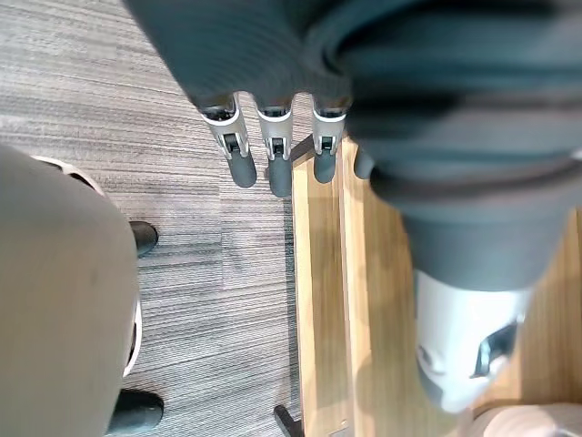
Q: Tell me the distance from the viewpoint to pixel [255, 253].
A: Approximately 58.6 centimetres.
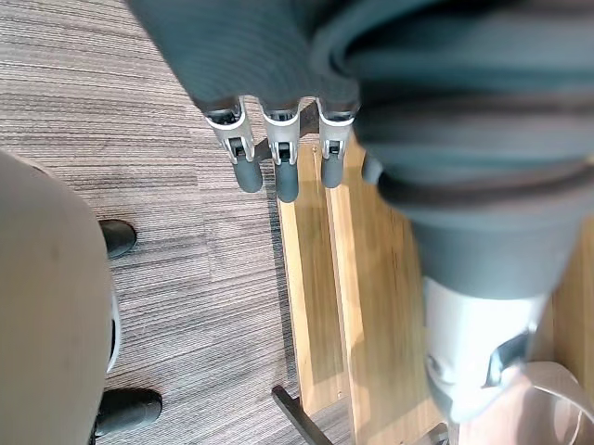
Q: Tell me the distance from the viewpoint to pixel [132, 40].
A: Approximately 47.6 centimetres.
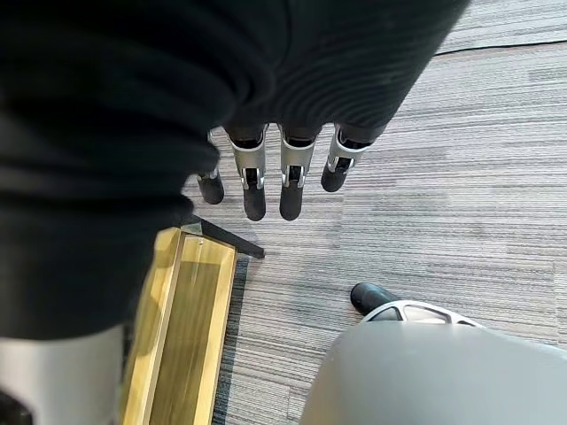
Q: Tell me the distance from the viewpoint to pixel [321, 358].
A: Approximately 54.3 centimetres.
